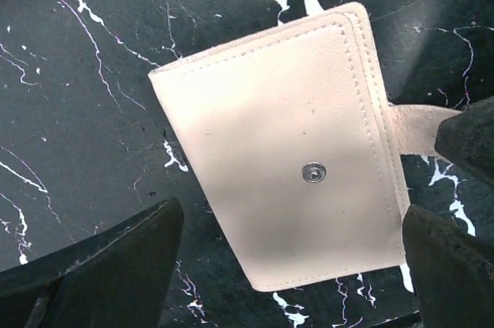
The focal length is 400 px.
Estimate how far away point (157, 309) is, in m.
0.125
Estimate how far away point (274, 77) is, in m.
0.131
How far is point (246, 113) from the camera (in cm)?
13.7
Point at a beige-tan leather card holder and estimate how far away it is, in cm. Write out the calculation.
Pixel: (289, 132)
Opposite edges: (205, 193), (437, 108)
Span in the image = √((437 - 205)² + (193 - 108)²) = 247 px
True span ≈ 9.1 cm
Depth = focal length · true span / span in the image = 400 · 9.1 / 247 = 14.7 cm
